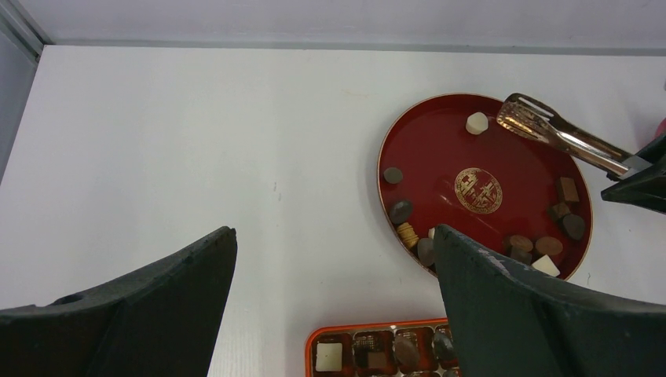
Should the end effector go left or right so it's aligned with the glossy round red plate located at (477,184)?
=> Right
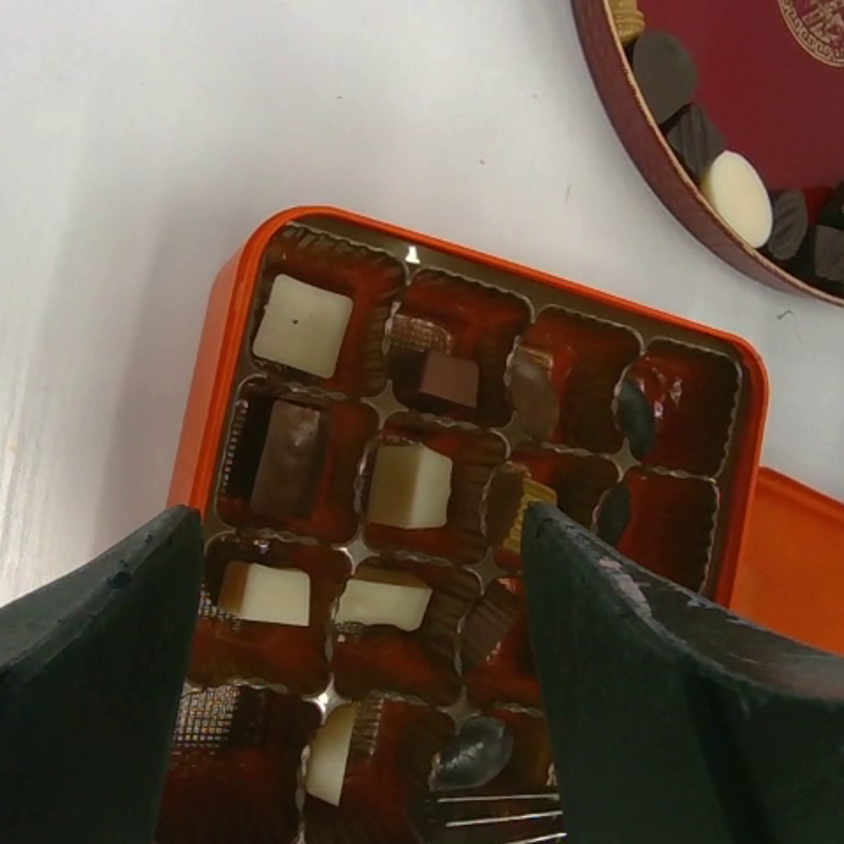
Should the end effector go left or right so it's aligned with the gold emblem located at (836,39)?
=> Right
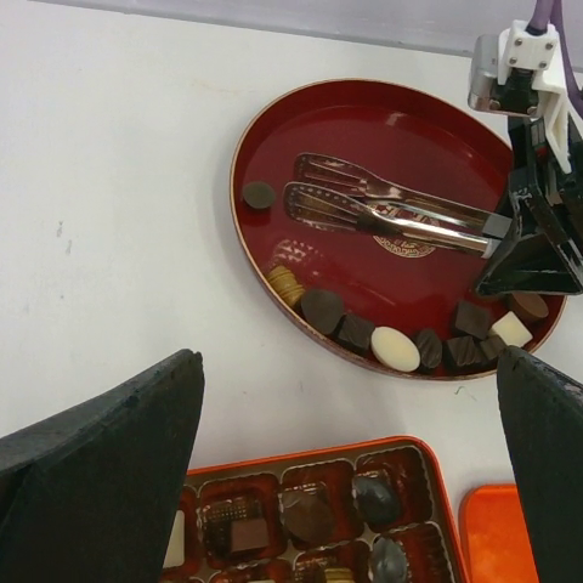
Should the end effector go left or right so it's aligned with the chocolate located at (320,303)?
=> Left
